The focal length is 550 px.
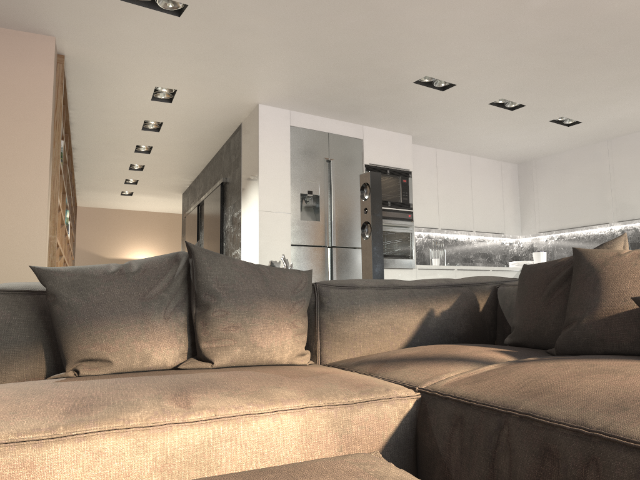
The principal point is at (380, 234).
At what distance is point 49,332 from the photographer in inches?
62.8

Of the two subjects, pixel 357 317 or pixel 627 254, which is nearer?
pixel 627 254

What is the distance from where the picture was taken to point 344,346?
202 cm

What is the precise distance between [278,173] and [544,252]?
4008 mm

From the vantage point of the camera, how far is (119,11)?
11.6 feet

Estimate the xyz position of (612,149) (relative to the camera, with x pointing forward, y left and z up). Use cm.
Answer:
(671, -284, 104)

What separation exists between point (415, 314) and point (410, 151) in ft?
14.4

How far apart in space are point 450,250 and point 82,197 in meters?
6.42

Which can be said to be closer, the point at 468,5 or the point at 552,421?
the point at 552,421

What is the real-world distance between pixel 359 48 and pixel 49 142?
228 centimetres

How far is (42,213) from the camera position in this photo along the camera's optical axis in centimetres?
369

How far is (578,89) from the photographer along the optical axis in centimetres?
507

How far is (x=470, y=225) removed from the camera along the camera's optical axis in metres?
7.16

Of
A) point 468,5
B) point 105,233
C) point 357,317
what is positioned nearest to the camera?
point 357,317

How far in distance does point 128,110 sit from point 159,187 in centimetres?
368

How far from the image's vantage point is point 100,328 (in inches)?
59.2

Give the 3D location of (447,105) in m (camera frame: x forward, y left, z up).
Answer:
(5.41, -0.66, 1.27)

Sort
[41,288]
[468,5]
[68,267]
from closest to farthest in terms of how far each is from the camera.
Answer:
1. [68,267]
2. [41,288]
3. [468,5]

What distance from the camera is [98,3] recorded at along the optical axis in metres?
3.44

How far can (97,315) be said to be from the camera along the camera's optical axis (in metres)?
1.51

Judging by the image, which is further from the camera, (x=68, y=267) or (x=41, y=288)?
(x=41, y=288)

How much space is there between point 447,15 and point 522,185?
4.45 meters

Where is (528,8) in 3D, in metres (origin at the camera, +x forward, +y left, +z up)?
(3.64, -0.98, 1.49)
